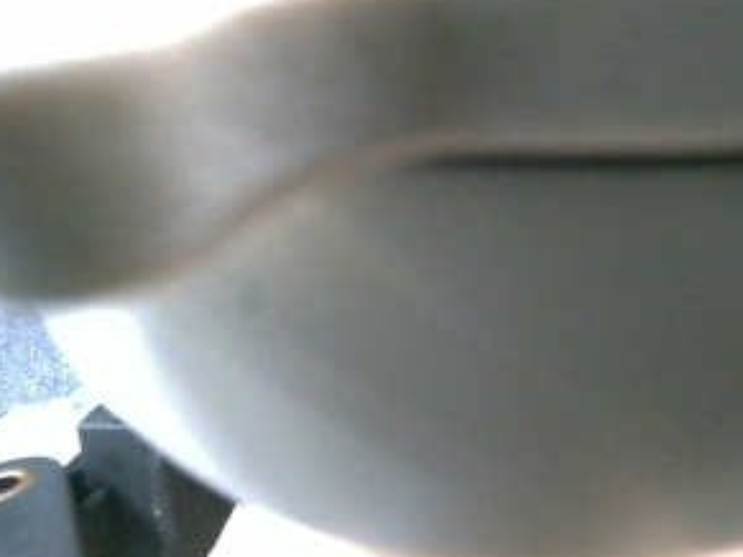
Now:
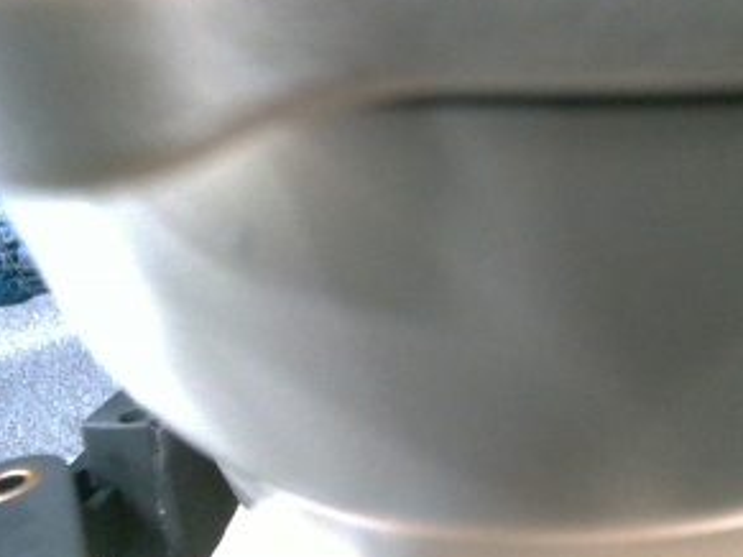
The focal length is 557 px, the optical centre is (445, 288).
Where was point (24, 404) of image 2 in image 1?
out of view
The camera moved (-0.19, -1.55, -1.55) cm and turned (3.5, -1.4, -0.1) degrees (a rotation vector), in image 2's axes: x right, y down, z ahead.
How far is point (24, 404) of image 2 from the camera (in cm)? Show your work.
Same point in image 1: out of view, so can't triangulate
Depth: about 115.7 cm
